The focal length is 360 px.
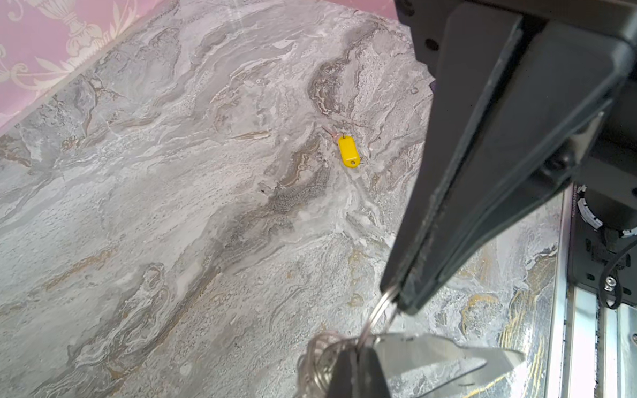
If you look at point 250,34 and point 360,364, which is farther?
point 250,34

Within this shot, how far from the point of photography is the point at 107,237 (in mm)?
438

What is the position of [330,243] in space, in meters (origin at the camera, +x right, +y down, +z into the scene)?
(0.014, 0.044, 0.410)

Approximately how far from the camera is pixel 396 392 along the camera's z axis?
0.335 metres

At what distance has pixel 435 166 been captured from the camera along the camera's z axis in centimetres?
9.3

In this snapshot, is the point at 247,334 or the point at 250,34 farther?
the point at 250,34

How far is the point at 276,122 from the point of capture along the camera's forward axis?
505 mm

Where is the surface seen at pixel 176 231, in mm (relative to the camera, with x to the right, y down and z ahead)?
(-158, 32, 434)

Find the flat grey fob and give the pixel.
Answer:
(438,354)

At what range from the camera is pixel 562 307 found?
1.163ft

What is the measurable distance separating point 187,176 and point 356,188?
0.210 metres

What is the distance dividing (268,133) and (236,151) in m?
0.048

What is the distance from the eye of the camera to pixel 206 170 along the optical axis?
473 mm

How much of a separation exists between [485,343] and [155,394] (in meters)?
0.305

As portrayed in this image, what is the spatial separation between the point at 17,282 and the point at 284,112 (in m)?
0.338

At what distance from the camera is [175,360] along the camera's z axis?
368 millimetres

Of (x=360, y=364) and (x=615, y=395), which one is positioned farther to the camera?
(x=615, y=395)

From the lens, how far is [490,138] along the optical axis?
86 mm
